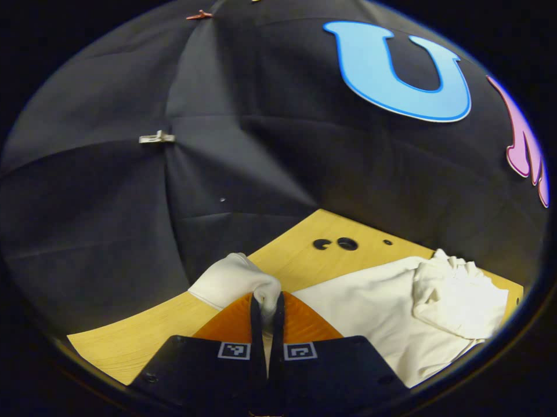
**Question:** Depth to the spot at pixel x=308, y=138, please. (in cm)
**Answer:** 43.3

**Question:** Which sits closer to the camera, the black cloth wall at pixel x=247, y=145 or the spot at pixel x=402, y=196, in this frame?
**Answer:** spot at pixel x=402, y=196

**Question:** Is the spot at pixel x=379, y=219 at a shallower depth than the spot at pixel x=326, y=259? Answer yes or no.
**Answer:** no

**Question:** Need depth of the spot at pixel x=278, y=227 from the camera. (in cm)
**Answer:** 61.1

